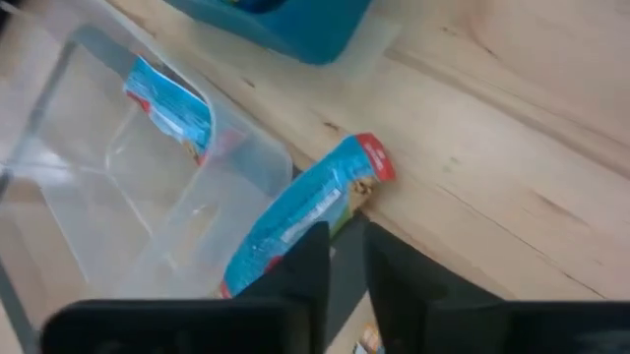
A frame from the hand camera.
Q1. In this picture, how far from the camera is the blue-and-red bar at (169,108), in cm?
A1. about 22.5cm

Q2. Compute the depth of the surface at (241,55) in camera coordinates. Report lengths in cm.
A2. about 24.2cm

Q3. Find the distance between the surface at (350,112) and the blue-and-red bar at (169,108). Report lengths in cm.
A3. about 12.8cm

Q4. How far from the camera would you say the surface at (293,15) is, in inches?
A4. about 6.0in

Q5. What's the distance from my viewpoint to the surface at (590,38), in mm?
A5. about 152mm

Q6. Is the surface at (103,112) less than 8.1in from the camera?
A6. no

